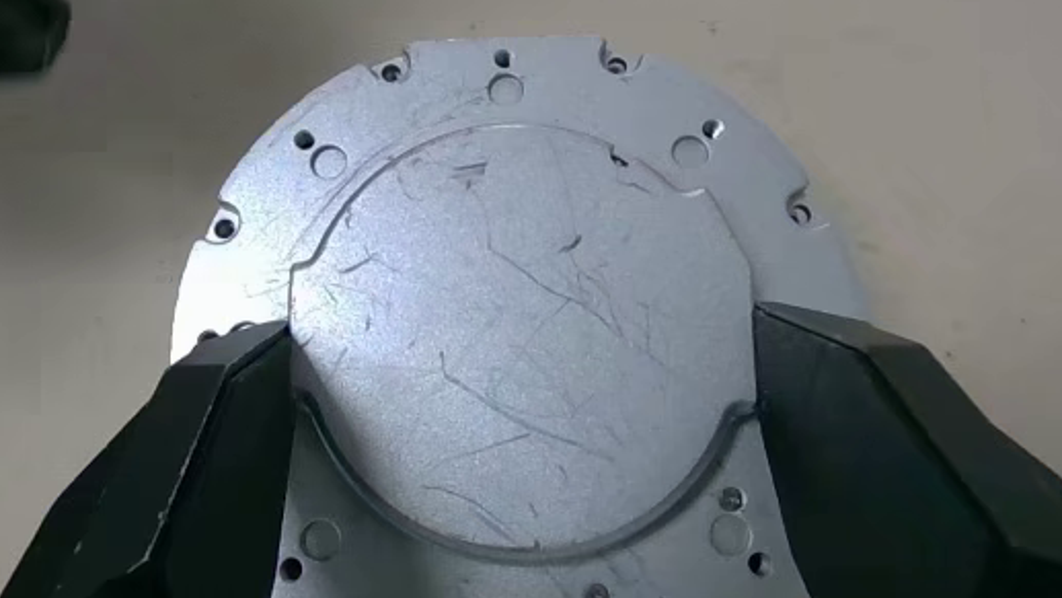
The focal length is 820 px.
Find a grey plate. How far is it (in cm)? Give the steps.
Position in the image: (514, 241)
Endpoints: (181, 293), (752, 422)
Size in pixels = √((752 - 181)² + (422 - 293)²) = 585 px
Physical size ≈ 7.1 cm
Depth = focal length · physical size / size in pixels = 820 · 7.1 / 585 = 10.0 cm
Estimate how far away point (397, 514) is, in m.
0.092
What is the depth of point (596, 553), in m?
0.092
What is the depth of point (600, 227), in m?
0.099
